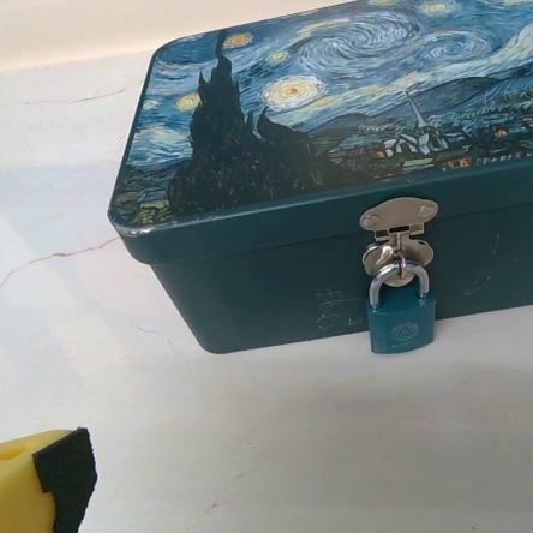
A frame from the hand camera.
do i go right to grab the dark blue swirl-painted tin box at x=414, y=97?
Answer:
yep
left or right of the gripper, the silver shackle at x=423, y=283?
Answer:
Right, judging by the image.
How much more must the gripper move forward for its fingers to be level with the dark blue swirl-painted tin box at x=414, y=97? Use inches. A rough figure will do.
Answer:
The dark blue swirl-painted tin box at x=414, y=97: 4 in.
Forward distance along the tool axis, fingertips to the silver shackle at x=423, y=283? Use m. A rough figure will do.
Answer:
That'd be 0.07 m.
